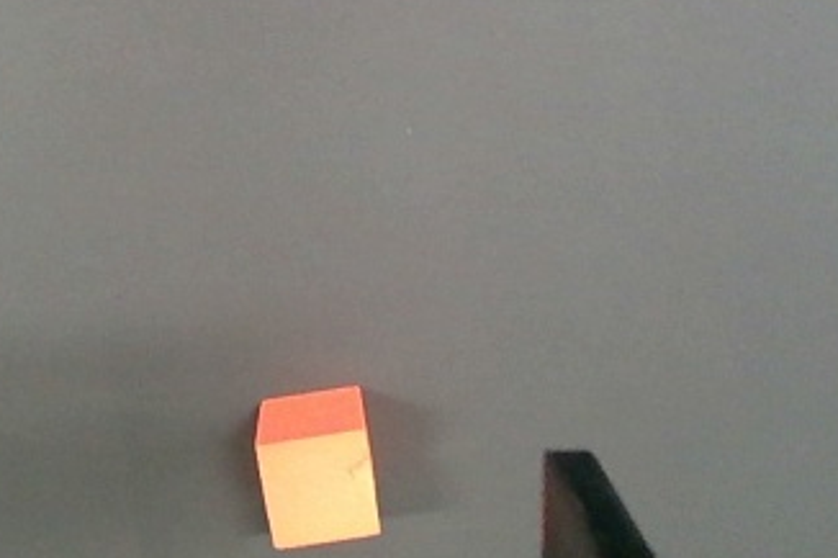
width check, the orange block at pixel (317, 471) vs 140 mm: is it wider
nope
